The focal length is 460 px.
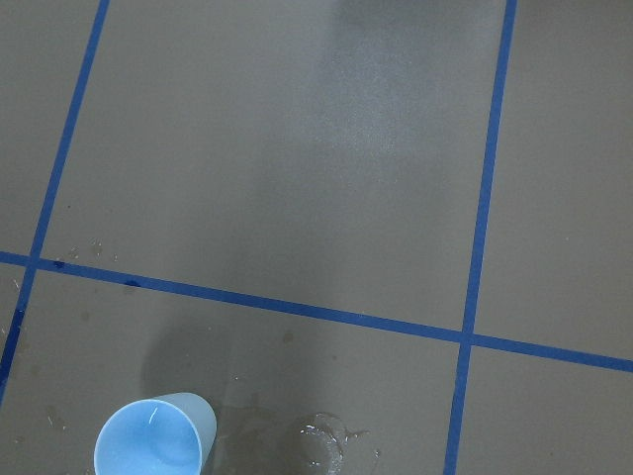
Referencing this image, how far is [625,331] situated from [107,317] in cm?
45.8

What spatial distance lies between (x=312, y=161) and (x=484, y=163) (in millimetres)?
159

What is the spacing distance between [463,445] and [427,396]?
0.050 m

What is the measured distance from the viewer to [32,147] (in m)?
0.436

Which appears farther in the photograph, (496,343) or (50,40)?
(50,40)

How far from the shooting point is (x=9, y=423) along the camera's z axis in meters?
0.401

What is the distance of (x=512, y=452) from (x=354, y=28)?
16.14 inches

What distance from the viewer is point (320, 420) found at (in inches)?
15.48

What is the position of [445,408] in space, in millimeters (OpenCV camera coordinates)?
(111, 148, 391)

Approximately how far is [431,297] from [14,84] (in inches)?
17.69

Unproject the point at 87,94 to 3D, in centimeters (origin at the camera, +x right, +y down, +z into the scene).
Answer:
(-22.2, -13.7, 44.1)

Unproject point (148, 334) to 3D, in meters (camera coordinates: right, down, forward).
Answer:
(-0.150, 0.089, 0.408)

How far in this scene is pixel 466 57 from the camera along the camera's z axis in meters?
0.434

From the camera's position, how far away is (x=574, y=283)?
15.82 inches

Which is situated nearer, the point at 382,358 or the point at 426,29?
the point at 382,358

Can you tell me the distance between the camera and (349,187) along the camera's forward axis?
1.380 feet

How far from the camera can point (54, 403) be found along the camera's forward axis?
1.320 feet

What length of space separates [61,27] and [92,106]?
92mm

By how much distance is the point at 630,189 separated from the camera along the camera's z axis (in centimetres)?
41.2

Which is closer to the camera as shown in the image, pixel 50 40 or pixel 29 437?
pixel 29 437

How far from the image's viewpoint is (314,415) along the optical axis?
394 mm
